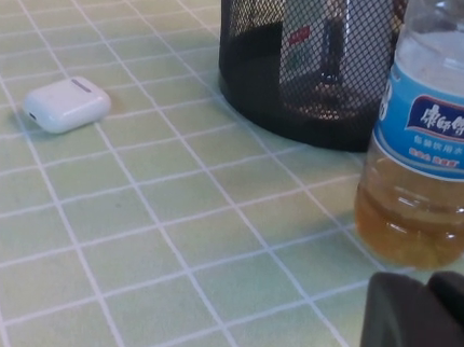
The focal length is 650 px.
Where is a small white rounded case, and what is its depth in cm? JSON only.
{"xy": [67, 105], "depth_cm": 43.7}
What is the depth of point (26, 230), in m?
0.366
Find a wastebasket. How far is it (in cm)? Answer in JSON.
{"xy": [314, 35], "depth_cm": 41.3}
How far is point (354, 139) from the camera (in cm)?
42.9
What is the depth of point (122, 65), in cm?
52.9
